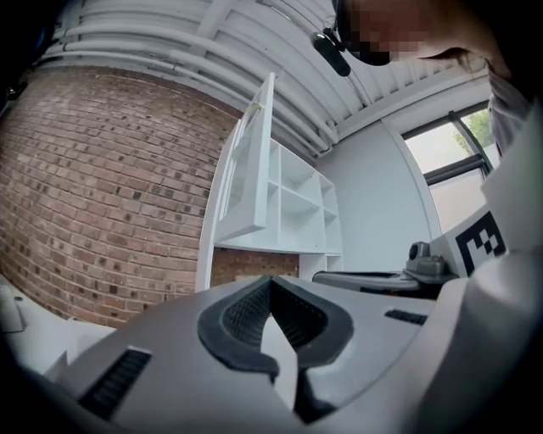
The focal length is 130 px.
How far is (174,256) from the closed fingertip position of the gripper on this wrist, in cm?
66.1

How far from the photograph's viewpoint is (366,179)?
121.8 cm

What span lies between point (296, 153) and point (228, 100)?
100.9 cm

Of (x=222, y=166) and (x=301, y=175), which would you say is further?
(x=301, y=175)

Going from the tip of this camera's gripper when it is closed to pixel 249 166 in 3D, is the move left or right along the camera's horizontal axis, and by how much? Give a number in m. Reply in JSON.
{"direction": "left", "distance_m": 0.044}

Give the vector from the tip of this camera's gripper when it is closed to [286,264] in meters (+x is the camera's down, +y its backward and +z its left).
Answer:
(0.340, -0.868, -0.113)

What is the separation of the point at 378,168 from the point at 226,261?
1.696m

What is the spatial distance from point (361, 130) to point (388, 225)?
131.6 centimetres

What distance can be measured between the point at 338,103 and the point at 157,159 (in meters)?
1.983

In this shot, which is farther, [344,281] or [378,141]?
[378,141]

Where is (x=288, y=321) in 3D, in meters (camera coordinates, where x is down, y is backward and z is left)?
(0.080, -0.079, -0.013)

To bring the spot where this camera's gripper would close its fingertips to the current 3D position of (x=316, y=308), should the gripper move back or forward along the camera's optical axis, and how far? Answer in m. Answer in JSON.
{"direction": "back", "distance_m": 0.053}

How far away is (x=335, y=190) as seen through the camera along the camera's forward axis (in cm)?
151.5

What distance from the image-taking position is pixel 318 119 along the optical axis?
1.105 metres

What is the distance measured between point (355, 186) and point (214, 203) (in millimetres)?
1497

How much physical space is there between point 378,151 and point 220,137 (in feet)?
5.478

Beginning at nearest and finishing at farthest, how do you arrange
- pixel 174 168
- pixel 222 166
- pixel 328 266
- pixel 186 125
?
pixel 222 166 → pixel 174 168 → pixel 186 125 → pixel 328 266

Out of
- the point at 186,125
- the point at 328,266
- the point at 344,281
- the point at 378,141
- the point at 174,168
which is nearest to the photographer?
the point at 344,281

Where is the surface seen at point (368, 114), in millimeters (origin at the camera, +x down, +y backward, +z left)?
(-1289, -1129, -1240)

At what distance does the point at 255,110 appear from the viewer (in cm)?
28.2

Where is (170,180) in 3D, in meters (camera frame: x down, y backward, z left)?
(-0.188, -0.586, 0.558)

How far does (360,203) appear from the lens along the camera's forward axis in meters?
1.230

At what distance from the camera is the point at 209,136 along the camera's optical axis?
2.620ft

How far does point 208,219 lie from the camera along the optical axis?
491mm

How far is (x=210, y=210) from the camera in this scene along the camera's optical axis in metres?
0.495

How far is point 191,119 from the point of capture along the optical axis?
72.5 centimetres

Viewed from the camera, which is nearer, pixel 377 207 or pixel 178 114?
pixel 178 114
